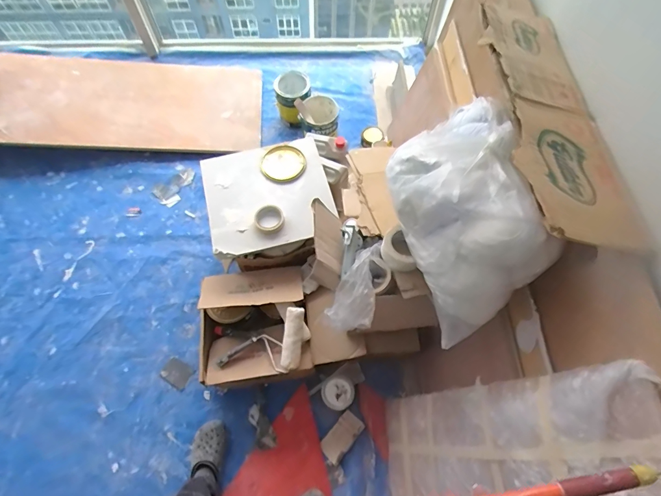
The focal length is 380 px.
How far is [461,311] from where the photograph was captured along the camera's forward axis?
2.729 ft

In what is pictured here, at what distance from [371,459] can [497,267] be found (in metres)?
0.85

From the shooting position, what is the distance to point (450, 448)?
3.179ft

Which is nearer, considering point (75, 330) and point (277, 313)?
point (277, 313)

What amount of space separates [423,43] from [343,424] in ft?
6.36

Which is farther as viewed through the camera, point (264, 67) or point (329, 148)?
point (264, 67)

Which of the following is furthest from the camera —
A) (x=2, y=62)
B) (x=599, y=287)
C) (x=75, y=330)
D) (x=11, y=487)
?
(x=2, y=62)

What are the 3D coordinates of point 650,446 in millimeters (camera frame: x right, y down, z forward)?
(502, 312, 596)

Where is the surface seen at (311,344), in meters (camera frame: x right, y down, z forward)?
(-0.059, 0.305, 1.204)

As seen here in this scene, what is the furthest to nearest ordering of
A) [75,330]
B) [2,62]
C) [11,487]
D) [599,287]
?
[2,62]
[75,330]
[11,487]
[599,287]

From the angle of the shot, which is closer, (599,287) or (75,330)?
(599,287)

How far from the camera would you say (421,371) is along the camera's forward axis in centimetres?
127.7

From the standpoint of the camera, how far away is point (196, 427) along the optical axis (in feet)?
4.32

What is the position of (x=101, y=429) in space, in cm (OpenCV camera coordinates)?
(-79.2, 62.8, 131.8)

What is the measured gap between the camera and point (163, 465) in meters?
1.26

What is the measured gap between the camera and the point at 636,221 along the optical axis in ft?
2.27

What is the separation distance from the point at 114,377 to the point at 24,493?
1.345 feet

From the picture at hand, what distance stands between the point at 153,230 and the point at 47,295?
1.520ft

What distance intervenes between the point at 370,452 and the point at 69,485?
3.254 feet

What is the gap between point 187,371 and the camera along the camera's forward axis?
1.38 meters

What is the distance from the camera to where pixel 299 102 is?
1601mm

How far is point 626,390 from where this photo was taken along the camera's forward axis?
0.61 metres

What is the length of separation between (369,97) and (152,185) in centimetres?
122.3
